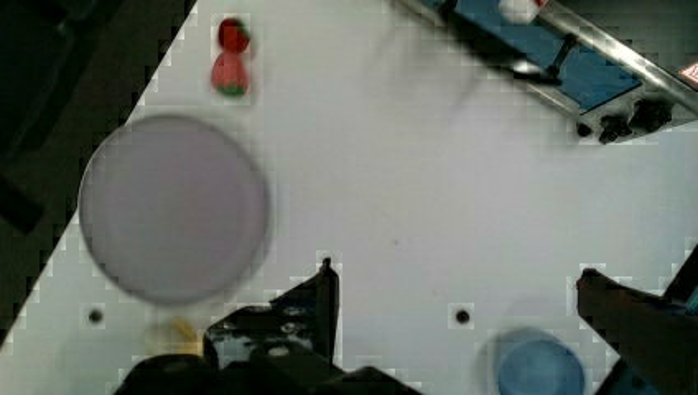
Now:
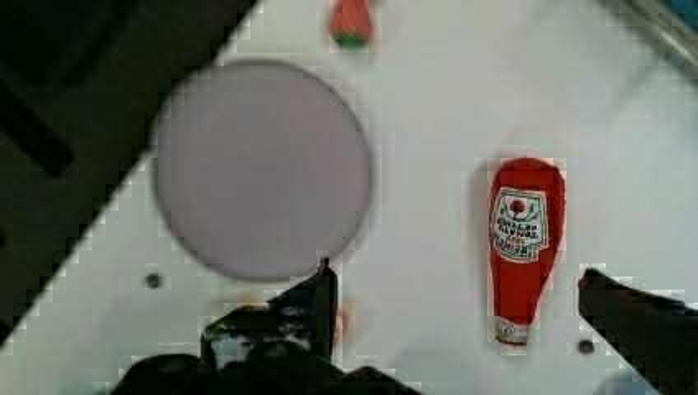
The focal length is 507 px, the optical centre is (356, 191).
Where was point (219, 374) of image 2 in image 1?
on the gripper
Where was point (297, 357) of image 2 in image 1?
on the gripper
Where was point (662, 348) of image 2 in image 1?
on the gripper
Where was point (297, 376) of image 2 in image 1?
on the gripper
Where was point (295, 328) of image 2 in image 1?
on the gripper
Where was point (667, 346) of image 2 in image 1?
on the gripper
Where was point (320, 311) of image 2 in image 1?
on the gripper
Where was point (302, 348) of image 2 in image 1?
on the gripper
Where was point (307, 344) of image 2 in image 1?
on the gripper
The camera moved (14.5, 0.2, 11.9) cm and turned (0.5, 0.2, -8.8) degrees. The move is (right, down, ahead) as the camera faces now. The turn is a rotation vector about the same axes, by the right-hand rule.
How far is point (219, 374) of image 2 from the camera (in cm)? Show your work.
Same point in image 1: it moves with the camera, so can't triangulate
Estimated depth ≈ 10.0 cm
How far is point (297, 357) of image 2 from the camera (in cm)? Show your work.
Same point in image 1: it moves with the camera, so can't triangulate
Estimated depth ≈ 9.9 cm
